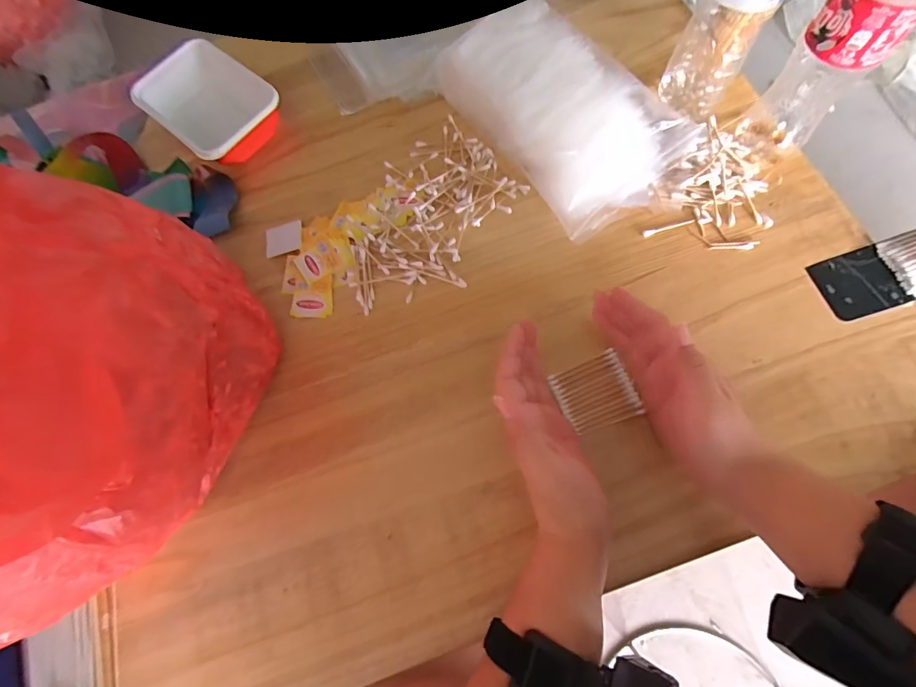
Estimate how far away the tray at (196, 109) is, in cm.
49.6
